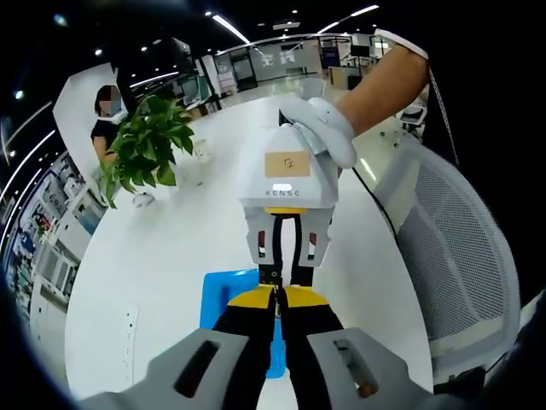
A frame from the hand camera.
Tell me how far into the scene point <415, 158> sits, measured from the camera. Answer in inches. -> Depth: 10.6 inches.
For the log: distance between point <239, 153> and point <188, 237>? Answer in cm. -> roughly 38.2 centimeters
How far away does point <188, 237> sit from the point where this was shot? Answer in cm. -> It's 41.0 centimeters away.
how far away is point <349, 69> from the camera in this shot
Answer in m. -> About 3.552 meters from the camera.
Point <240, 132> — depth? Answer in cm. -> About 83.0 centimeters.
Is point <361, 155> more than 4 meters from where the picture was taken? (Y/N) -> N
